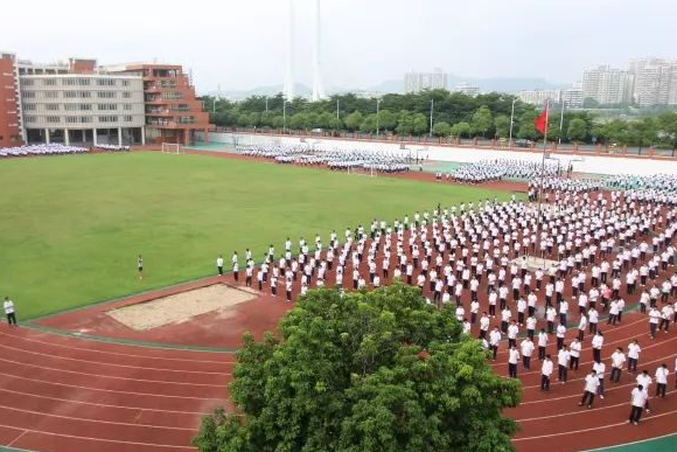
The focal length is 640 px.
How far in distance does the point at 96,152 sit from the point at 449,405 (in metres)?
70.9

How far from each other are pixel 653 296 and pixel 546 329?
4243mm

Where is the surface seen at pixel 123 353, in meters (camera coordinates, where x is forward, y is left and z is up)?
(15.63, 5.41, -3.19)

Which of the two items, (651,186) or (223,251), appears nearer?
(223,251)

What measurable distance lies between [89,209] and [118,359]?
2210 centimetres

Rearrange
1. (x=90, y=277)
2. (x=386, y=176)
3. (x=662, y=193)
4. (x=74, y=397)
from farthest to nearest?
(x=386, y=176) > (x=662, y=193) > (x=90, y=277) > (x=74, y=397)

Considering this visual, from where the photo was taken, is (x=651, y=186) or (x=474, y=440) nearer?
(x=474, y=440)

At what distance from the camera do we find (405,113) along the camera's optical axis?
236 ft

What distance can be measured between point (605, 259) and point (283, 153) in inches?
1760

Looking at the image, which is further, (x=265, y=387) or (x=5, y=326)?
(x=5, y=326)

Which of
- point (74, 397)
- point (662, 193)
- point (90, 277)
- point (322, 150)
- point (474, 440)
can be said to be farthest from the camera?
point (322, 150)

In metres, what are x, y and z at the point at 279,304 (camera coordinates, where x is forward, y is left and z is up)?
(20.05, 1.90, -2.47)

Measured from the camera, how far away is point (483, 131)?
66359 mm

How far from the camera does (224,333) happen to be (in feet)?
56.6

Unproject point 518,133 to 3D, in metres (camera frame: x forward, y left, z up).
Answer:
(64.31, -17.41, 8.99)

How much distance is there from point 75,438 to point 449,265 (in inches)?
589

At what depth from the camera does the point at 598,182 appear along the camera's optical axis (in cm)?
4647

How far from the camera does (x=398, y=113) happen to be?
7395 centimetres

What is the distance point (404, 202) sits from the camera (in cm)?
3921

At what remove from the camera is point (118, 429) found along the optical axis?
12.1 meters

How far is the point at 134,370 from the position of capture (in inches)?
577

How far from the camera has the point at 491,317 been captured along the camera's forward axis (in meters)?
19.4

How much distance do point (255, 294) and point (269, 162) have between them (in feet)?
139
